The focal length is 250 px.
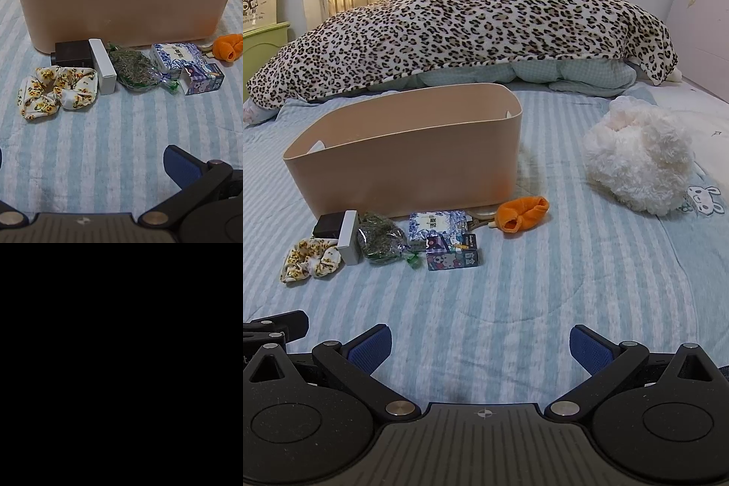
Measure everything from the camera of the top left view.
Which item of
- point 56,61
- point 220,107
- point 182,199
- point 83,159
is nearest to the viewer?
point 182,199

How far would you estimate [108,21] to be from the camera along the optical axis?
260mm

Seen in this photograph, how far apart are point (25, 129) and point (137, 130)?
0.364ft

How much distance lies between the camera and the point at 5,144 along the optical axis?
0.220 m

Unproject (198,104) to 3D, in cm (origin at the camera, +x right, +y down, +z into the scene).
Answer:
(8.9, -1.7, 27.4)

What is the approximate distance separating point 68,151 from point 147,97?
10.3cm

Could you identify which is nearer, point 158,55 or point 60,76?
point 60,76

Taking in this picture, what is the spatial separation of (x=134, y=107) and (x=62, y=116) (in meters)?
0.076

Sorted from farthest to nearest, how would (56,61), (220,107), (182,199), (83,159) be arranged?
(220,107) → (56,61) → (83,159) → (182,199)

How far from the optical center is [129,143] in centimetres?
24.1

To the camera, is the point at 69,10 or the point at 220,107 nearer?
the point at 69,10

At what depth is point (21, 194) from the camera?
0.199m

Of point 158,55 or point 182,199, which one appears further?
point 158,55

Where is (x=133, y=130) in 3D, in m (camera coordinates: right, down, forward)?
(0.012, 0.009, 0.248)

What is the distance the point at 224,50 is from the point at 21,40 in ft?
0.900

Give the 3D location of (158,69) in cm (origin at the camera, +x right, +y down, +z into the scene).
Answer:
(4.3, -5.8, 27.7)

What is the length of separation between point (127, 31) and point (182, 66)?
0.078m

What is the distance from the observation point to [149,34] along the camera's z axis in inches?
11.53

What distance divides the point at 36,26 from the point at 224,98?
0.238 metres

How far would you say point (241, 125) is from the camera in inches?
10.57

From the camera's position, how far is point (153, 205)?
0.212 meters

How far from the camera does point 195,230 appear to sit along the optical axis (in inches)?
2.34

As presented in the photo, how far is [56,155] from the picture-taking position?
0.734 ft
